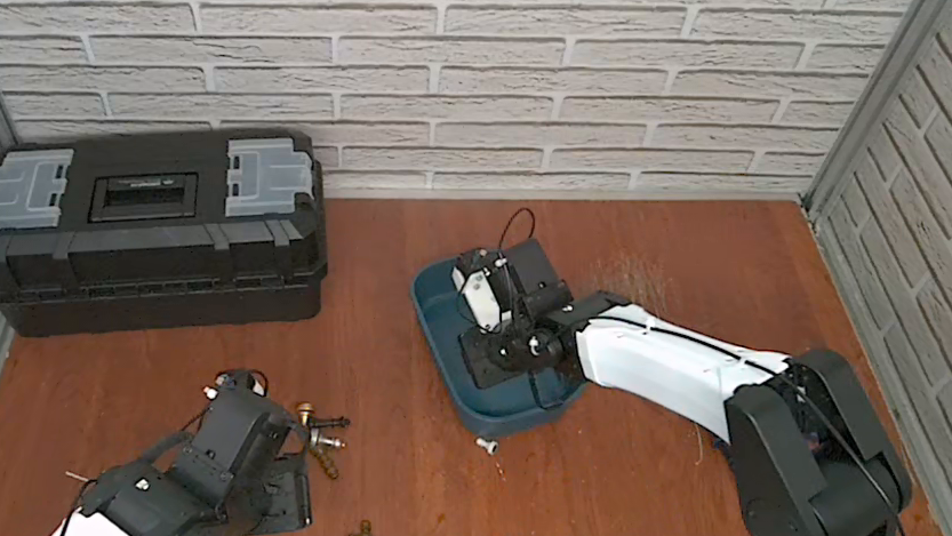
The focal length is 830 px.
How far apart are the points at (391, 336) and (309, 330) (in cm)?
10.7
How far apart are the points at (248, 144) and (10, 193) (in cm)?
28.6
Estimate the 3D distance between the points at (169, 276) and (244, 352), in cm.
14.6
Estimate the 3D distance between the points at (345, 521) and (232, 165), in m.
0.443
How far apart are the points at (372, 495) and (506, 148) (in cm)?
55.1
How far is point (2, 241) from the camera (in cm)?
94.1
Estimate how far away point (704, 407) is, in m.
0.596
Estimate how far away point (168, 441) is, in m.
0.637
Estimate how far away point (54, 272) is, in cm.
94.4
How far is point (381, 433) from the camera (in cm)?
98.8
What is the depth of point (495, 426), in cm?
95.6
